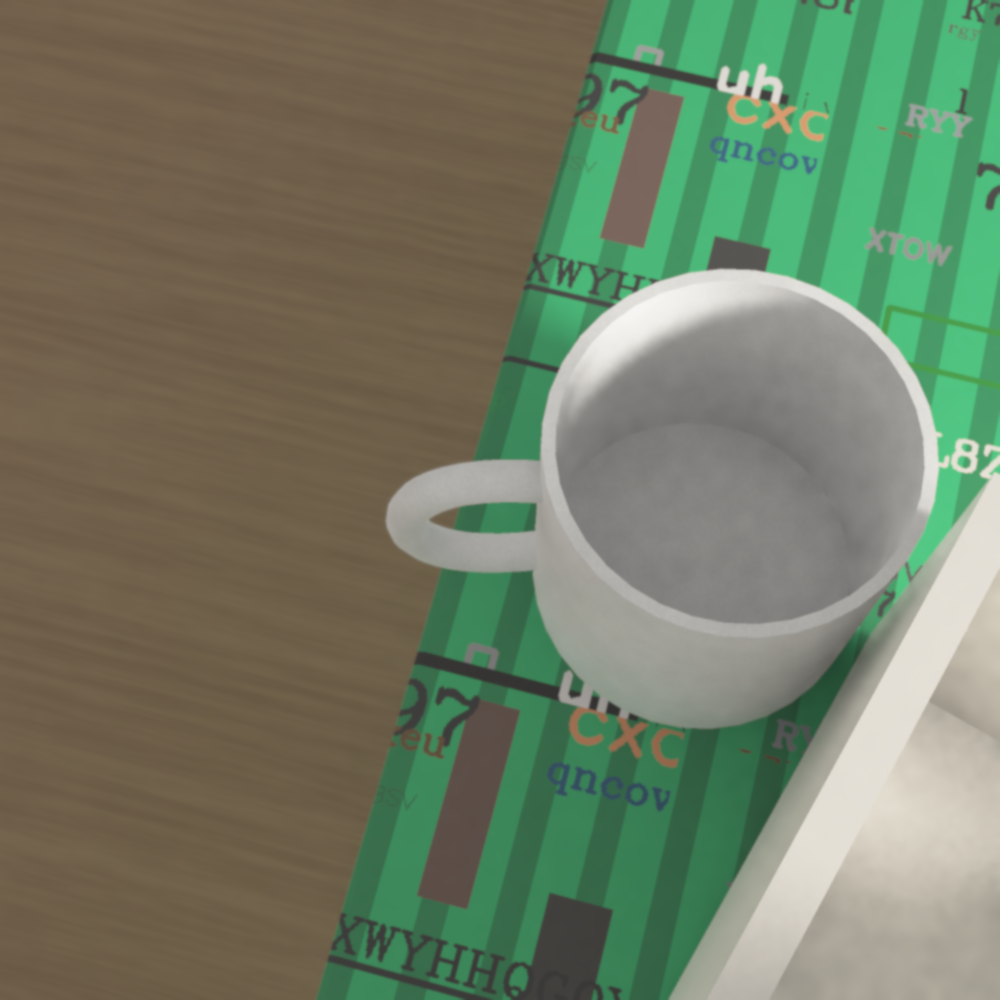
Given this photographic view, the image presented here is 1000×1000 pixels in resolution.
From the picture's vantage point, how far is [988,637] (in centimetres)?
39.0

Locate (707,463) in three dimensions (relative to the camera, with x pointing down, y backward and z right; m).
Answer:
(-0.010, -0.470, 0.057)

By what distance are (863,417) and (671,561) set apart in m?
0.071

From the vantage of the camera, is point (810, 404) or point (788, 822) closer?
point (788, 822)

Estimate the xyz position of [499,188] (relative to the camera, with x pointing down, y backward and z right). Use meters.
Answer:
(-0.229, -1.261, 0.000)

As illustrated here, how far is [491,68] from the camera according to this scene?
1297 mm

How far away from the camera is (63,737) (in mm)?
1120

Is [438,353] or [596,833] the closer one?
[596,833]

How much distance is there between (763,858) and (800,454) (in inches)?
5.15

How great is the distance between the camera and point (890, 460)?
16.11 inches

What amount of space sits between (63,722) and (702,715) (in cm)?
77.2

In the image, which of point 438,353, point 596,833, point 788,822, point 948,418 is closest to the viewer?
point 788,822

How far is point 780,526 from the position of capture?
1.521 feet

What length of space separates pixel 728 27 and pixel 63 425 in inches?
30.51

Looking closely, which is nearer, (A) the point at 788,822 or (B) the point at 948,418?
(A) the point at 788,822

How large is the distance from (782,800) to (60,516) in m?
0.837

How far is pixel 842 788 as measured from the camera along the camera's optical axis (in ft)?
1.055

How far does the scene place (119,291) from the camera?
123.2 centimetres

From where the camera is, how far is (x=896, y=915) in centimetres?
42.8

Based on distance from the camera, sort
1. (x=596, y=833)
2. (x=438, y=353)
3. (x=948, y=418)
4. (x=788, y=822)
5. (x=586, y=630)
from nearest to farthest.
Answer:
(x=788, y=822)
(x=586, y=630)
(x=596, y=833)
(x=948, y=418)
(x=438, y=353)

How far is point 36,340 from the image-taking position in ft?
3.996

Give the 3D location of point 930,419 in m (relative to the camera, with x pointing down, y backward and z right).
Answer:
(-0.018, -0.382, 0.096)

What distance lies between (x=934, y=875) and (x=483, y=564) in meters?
0.138
